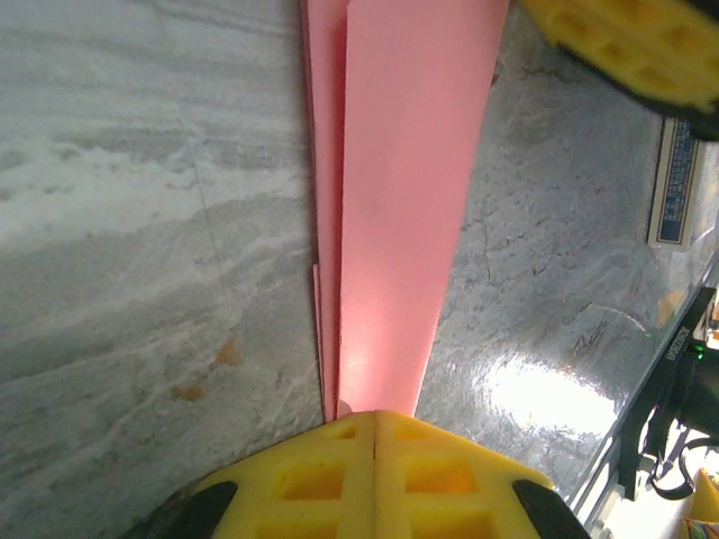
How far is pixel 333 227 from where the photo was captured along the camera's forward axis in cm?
7.7

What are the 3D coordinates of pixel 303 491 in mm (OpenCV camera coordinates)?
(-10, 36, 72)

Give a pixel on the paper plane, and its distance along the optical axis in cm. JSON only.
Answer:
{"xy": [406, 203], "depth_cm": 8.9}

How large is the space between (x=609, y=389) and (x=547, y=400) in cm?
8.5

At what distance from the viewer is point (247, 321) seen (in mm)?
69

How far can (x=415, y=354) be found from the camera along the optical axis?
10.0cm

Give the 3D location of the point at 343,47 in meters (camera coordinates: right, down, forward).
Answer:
(-0.004, -0.036, 0.071)

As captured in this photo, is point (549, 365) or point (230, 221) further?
point (549, 365)

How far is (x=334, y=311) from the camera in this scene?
8.1cm

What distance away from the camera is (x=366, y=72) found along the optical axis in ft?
0.248

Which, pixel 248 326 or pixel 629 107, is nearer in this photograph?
pixel 248 326

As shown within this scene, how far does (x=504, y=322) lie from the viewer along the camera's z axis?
0.429ft

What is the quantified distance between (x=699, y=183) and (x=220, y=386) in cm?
23.1

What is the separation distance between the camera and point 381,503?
58 mm

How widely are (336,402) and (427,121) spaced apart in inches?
2.31

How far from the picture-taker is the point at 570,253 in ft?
0.511

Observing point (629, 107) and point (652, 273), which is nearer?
point (629, 107)
